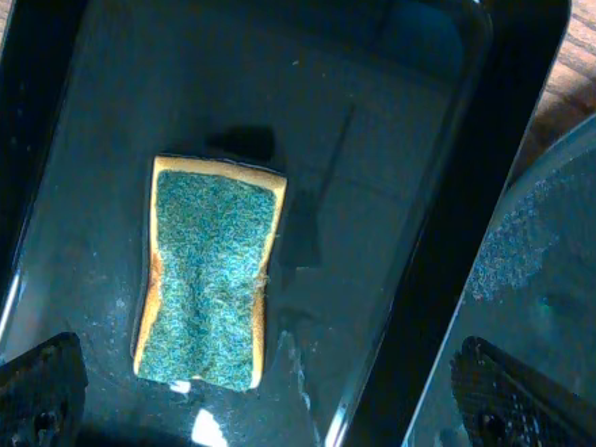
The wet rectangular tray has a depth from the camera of 195 mm.
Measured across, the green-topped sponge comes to 47 mm.
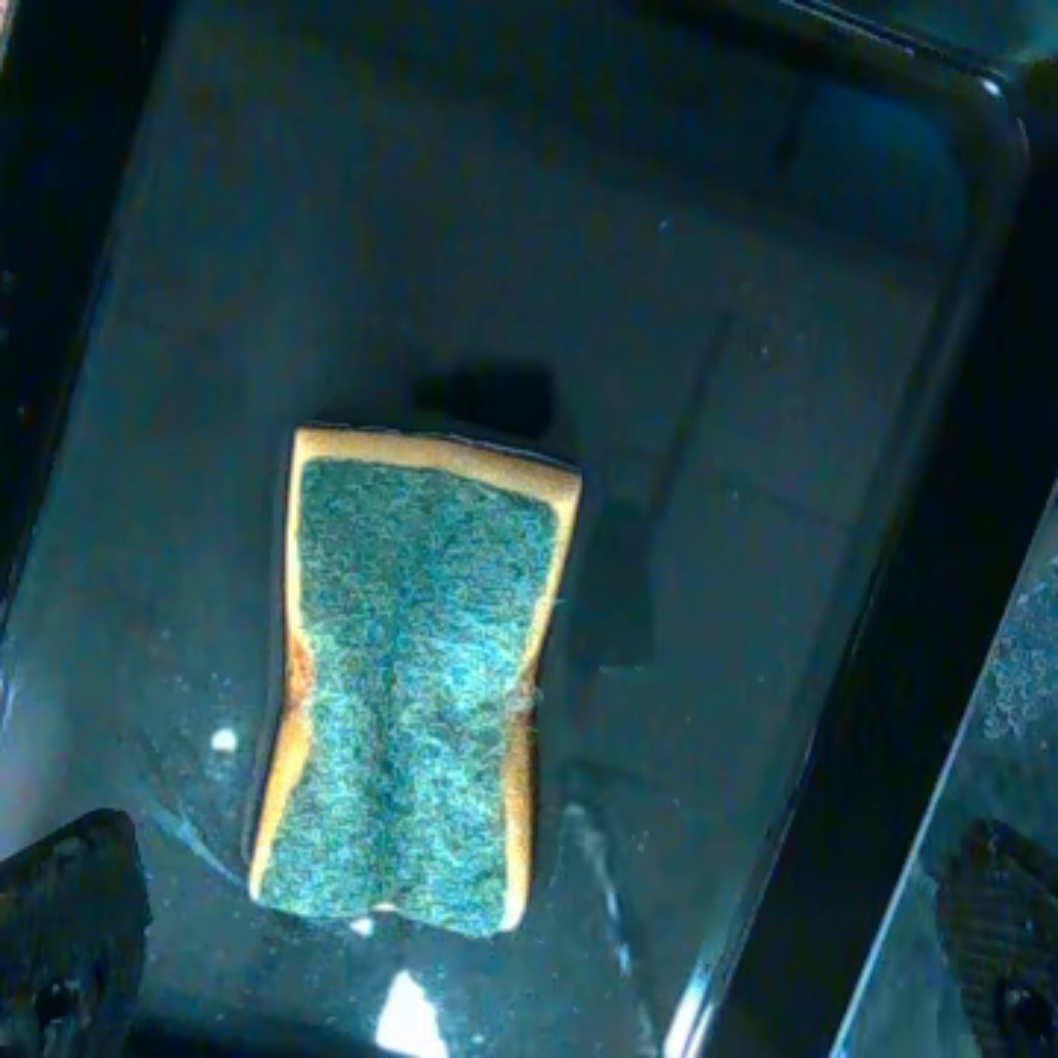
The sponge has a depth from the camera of 171 mm.
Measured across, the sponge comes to 46 mm.
